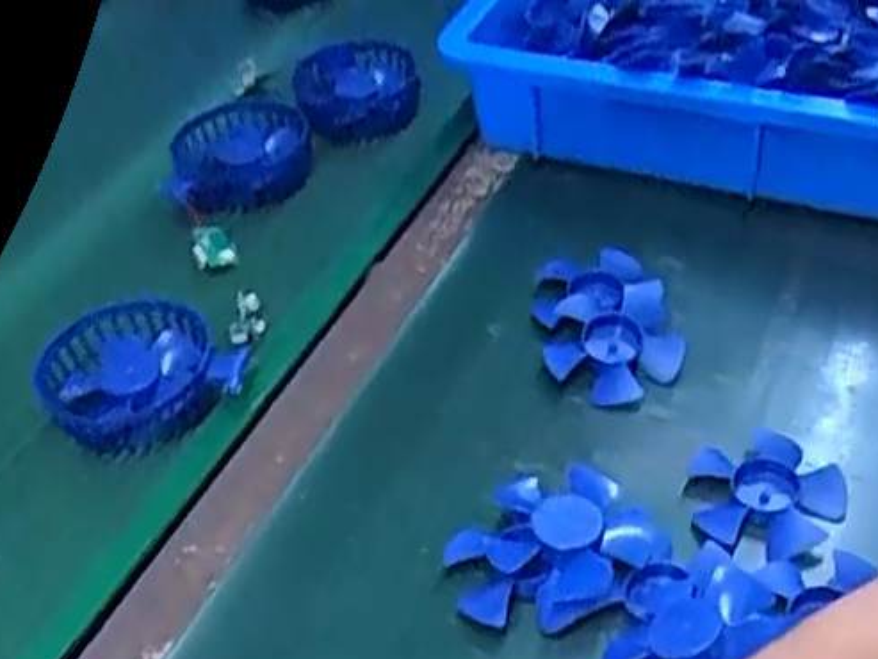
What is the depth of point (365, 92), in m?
0.744
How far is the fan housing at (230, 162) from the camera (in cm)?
70.9
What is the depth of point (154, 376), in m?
0.565
